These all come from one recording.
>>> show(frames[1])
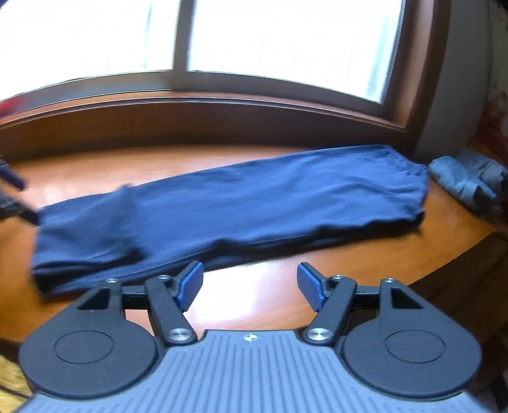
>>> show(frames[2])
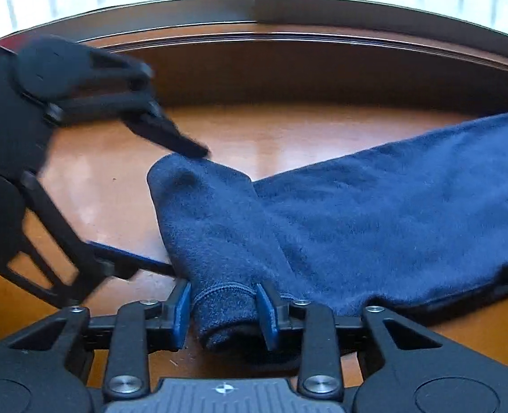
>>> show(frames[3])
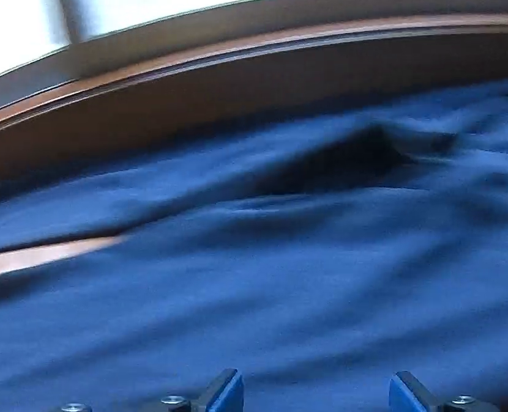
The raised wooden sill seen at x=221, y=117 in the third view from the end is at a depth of 0.441 m.
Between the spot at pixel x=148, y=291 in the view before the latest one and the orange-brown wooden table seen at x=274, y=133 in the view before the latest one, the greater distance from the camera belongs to the orange-brown wooden table seen at x=274, y=133 in the view before the latest one.
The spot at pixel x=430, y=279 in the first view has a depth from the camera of 0.254 m.
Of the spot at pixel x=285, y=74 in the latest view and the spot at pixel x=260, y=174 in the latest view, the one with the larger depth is the spot at pixel x=285, y=74 in the latest view.
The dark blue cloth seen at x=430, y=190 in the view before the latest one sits 0.253 m from the camera.
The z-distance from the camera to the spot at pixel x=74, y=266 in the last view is 0.315 m.
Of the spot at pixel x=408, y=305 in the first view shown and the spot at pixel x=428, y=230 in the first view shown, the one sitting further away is the spot at pixel x=428, y=230 in the first view shown.
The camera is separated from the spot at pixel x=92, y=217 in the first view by 0.213 m.
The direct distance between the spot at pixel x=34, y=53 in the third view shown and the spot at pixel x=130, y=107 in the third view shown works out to 0.230 m.
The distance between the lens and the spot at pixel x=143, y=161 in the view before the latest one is 0.320 m.
